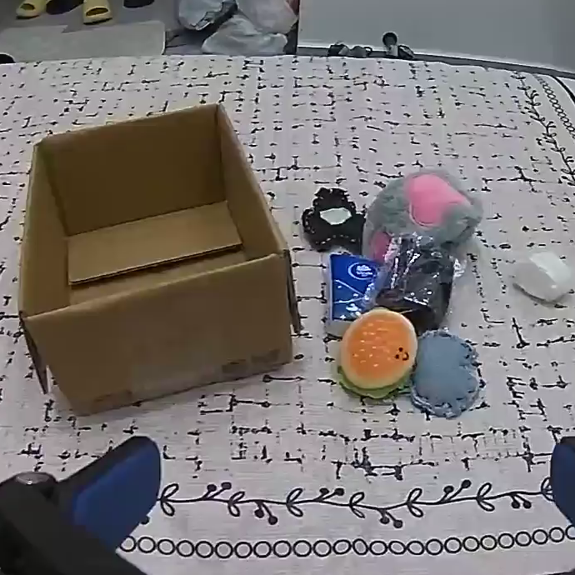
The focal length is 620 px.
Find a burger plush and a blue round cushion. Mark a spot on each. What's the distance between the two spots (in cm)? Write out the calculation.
Burger plush: pixel (377, 356), depth ≈ 39.2 cm
Blue round cushion: pixel (447, 374), depth ≈ 40.7 cm
Gap in the image plane ≈ 5.0 cm
Depth gap = 40.7 - 39.2 = 1.5 cm
Straight-line distance = √(gap in the image plane² + depth gap²) = √(5.0² + 1.5²) = 5.2 cm
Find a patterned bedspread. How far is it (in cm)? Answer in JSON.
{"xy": [450, 139], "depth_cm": 64.3}
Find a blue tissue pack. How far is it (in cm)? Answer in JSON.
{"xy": [350, 281], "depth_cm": 45.0}
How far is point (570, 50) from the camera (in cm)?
166.6
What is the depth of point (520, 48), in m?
1.67
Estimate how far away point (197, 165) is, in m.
0.47
